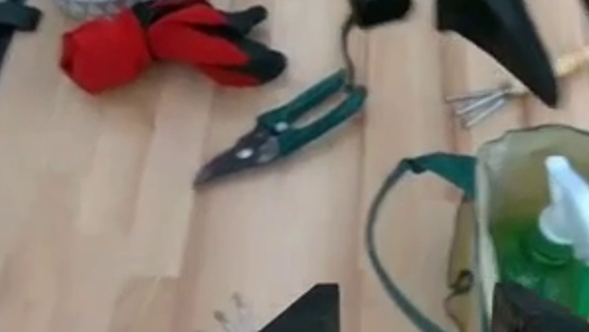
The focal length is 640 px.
Do you think the spot at (220,208) or the spot at (311,14) is closer to the camera?
spot at (220,208)

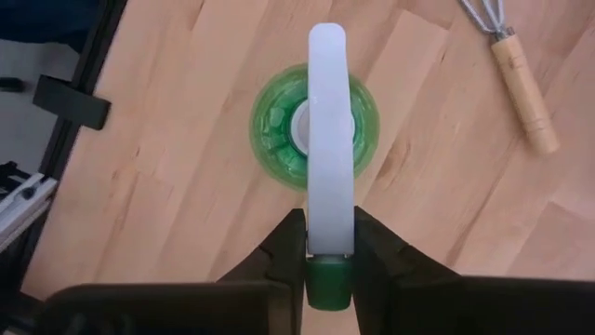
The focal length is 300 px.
Do you think the spot at (328,112) or the spot at (217,38) is closer to the camera?
spot at (328,112)

